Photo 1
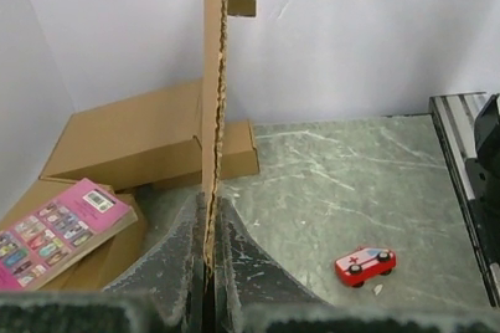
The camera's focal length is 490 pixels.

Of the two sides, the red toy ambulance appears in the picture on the right.
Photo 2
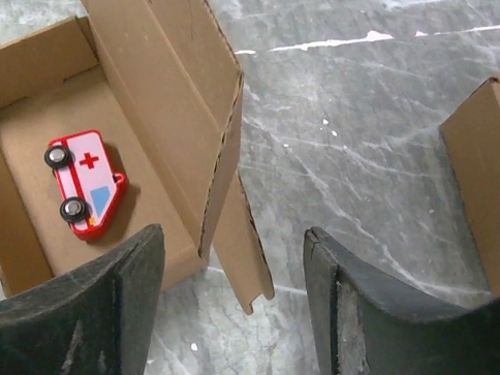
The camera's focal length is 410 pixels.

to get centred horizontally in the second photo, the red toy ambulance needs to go right.
